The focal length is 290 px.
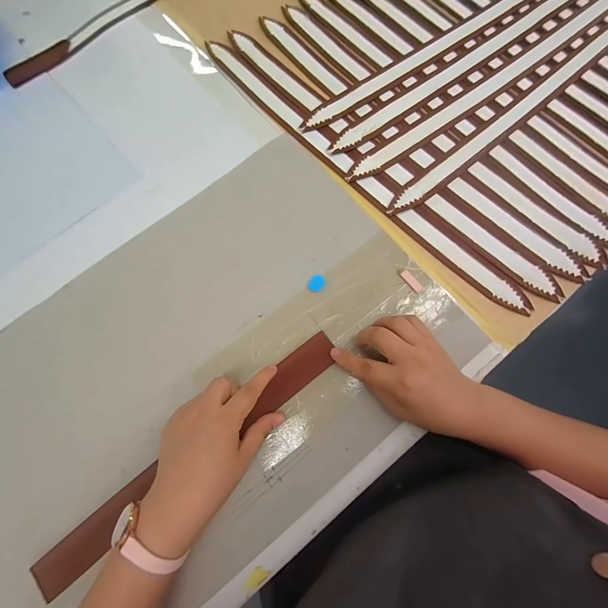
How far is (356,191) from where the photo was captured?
370mm

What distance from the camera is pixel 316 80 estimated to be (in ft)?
1.371

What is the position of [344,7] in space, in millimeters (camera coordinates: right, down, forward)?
(63, -465, 456)

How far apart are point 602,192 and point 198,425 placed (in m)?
0.533

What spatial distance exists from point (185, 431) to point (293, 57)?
0.516 m

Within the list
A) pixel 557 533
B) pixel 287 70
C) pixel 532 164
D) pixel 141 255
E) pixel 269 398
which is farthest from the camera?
pixel 287 70

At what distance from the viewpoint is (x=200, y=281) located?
1.113ft

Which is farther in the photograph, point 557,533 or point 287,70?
point 287,70

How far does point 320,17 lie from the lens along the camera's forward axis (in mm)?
449

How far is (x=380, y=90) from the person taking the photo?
401 millimetres

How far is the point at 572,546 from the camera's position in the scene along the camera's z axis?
0.178 meters

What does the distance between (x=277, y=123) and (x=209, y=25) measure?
0.218 metres

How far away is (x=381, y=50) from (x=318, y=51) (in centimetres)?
9.2

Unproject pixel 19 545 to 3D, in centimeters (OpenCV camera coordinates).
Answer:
(-28.7, 24.4, 29.5)

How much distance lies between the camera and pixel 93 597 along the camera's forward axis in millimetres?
222

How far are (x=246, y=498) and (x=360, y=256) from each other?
0.927 ft

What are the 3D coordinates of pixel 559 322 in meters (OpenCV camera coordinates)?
(1.300, 0.092, 1.480)

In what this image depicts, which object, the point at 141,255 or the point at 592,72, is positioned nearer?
the point at 141,255

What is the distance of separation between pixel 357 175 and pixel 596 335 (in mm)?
1659

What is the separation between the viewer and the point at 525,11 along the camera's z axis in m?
0.440

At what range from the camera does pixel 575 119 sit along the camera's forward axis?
0.390 m

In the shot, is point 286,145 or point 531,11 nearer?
point 286,145

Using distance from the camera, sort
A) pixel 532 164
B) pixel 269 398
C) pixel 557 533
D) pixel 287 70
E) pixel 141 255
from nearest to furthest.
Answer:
pixel 557 533, pixel 269 398, pixel 141 255, pixel 532 164, pixel 287 70
